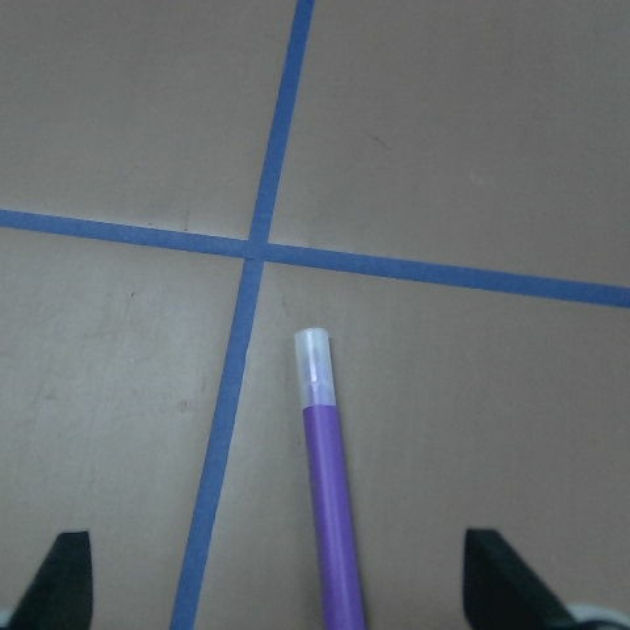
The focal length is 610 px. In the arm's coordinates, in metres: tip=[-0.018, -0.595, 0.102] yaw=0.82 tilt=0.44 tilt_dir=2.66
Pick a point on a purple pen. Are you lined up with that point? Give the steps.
Purple pen: at (326, 453)
Going straight down, the gripper lands at: (294, 527)
Error right in the picture ≈ 0.014 m
Error up in the picture ≈ 0.030 m
Picture right, in the arm's axes = (cos(yaw), sin(yaw)) = (cos(0.82), sin(0.82)) = (0.682, 0.731)
Picture up, in the arm's axes = (-sin(yaw), cos(yaw)) = (-0.731, 0.682)
Move = error right * picture right + error up * picture up = 0.014 * (0.682, 0.731) + 0.030 * (-0.731, 0.682) = (-0.012, 0.031) m
Goal = tip + move = (-0.018, -0.595) + (-0.012, 0.031) = (-0.030, -0.564) m
Length of the move = sqrt((-0.012)^2 + 0.031^2) = 0.033 m
Lined up (within 0.02 m)? 0.033 >= 0.02, so no
